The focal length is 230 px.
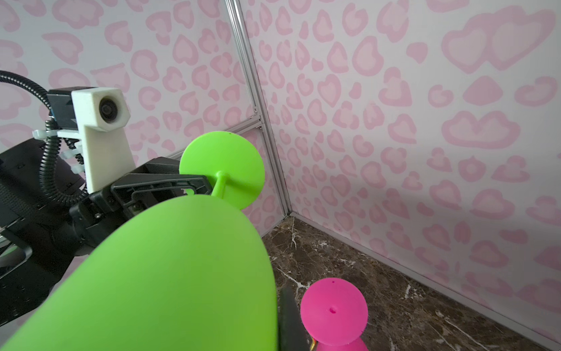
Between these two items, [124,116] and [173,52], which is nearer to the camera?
[124,116]

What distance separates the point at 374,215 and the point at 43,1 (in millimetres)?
908

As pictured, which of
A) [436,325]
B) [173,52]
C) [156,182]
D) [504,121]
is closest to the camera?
[156,182]

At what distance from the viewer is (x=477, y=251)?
48.0 centimetres

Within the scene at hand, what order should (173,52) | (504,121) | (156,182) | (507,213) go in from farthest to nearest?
(173,52) → (507,213) → (504,121) → (156,182)

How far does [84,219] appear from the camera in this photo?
0.584 ft

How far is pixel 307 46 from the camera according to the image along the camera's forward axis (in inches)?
22.67

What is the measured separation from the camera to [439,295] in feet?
1.774

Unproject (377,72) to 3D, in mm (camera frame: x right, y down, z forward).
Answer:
(203, -204, 479)

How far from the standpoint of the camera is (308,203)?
86.8 cm

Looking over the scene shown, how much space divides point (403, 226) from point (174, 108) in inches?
27.69

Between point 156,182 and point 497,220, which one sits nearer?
point 156,182

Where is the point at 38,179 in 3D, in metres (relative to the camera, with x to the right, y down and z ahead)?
(-0.228, 0.003, 0.206)

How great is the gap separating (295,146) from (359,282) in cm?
43.1

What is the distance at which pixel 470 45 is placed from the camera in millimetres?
358

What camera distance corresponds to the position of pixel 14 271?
0.205 meters

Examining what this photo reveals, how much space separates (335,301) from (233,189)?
0.594ft

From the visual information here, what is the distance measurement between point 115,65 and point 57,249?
49.1cm

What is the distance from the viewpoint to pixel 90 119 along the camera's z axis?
0.178 metres

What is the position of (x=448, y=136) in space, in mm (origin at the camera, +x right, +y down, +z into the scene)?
(316, -69, 433)

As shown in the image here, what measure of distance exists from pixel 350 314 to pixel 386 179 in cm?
39.3

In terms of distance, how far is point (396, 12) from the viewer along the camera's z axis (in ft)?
1.345

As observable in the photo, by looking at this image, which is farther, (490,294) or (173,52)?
(173,52)
